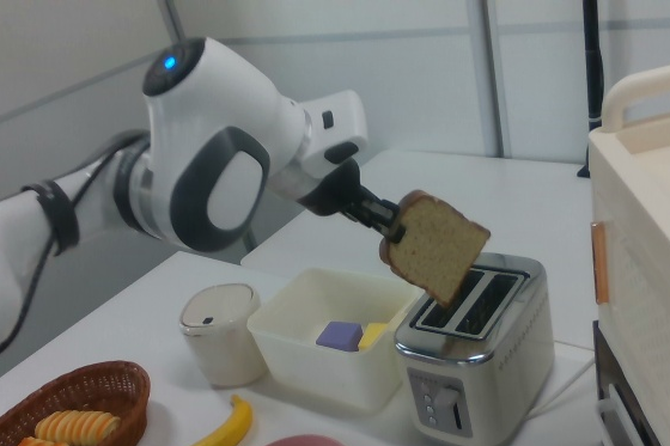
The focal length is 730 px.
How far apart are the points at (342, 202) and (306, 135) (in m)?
0.10
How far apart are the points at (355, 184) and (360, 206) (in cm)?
2.5
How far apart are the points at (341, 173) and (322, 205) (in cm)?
3.9
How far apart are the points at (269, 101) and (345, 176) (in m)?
0.13
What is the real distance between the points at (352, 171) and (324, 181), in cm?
3.8
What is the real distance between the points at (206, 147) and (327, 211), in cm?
18.3
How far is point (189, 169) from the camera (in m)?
0.62
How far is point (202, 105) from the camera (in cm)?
61.3
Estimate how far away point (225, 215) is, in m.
0.64
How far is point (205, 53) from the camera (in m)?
0.61
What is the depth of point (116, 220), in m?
0.70
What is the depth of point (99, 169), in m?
0.68
